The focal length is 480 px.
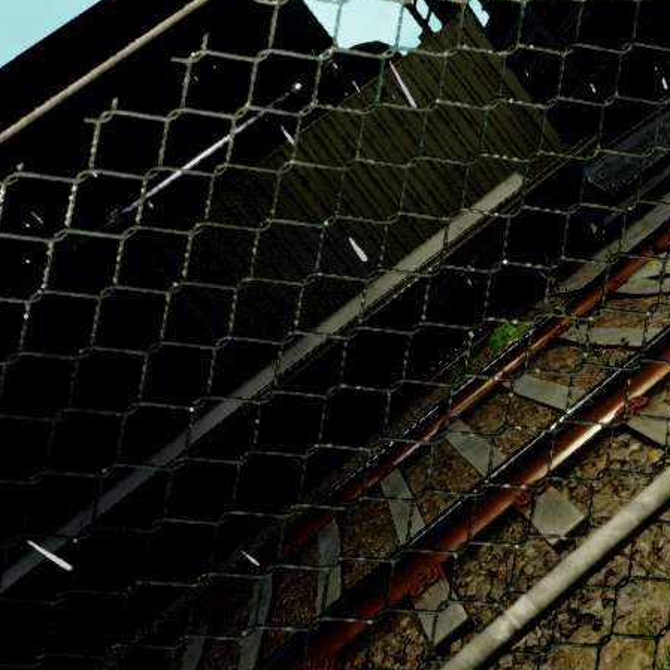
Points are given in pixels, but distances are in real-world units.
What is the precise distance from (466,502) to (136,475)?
548 centimetres

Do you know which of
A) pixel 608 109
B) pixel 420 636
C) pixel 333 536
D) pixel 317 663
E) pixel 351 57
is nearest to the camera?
pixel 420 636

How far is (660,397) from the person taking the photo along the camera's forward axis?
2707 millimetres

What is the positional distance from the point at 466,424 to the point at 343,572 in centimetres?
183

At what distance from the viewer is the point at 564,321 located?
4.82m

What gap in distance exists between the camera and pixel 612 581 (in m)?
2.02

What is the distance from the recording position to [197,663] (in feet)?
13.9

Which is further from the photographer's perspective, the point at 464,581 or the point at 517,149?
the point at 517,149

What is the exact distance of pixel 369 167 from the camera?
699cm

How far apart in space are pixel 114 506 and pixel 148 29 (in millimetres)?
10887

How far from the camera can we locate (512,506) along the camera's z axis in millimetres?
2800

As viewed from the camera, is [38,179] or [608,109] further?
[608,109]

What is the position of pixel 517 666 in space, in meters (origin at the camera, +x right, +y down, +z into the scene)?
(0.79, 1.43, 2.03)

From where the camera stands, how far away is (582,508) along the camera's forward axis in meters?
2.44

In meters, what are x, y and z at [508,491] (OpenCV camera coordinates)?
(1.04, 0.93, 2.77)

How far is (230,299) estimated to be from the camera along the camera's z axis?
23.0 feet

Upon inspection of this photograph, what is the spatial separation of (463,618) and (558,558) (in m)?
0.56

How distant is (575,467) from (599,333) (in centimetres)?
189

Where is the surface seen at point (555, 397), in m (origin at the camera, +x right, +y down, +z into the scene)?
(1.77, 0.50, 3.66)

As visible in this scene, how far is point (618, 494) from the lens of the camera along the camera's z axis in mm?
2364

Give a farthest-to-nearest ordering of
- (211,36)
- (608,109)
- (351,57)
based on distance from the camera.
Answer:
(608,109) > (211,36) > (351,57)

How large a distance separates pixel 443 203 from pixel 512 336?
3027 millimetres

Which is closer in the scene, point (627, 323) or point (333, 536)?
point (627, 323)
